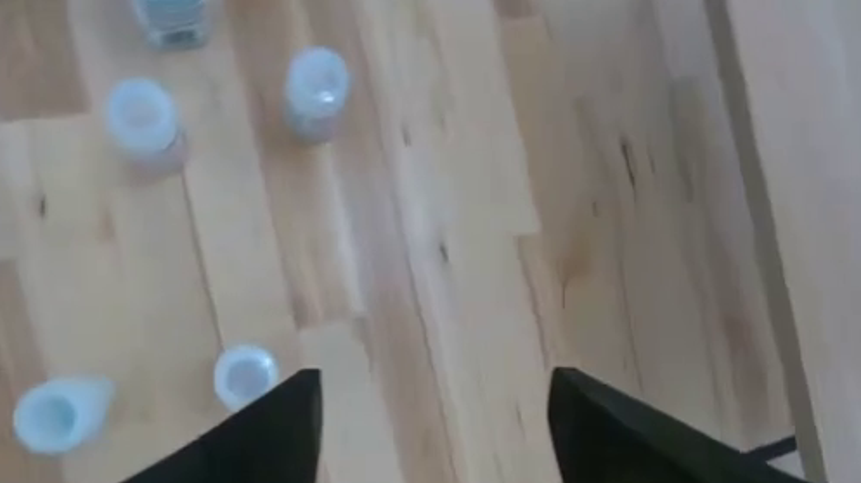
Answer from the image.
- You're trying to reach the small translucent bottle at pixel (319,78). Move left or right?
- Left.
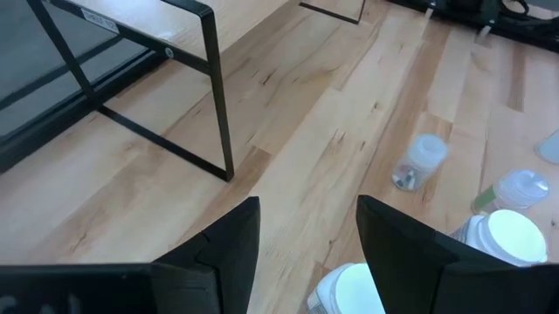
- You're trying to reach the bottle at pixel (422,160). Move left or right?
- Right.
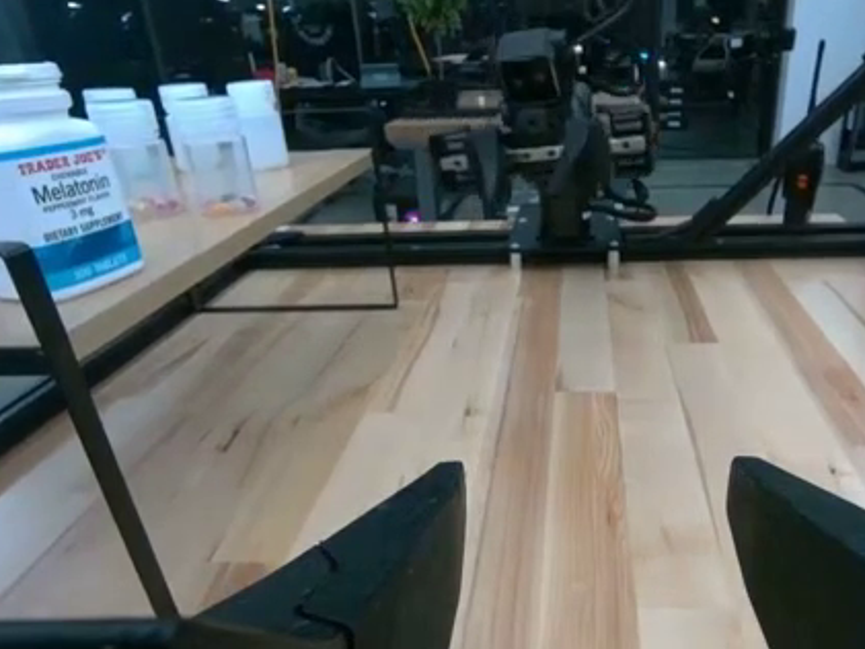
- You're trying to reach the bottle at pixel (23,161). Move left or right?
- Left.
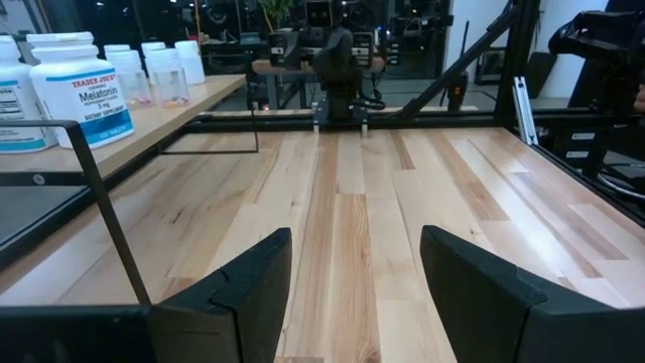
- You're trying to reach the bottle at pixel (75,81). Move left or right?
- Left.
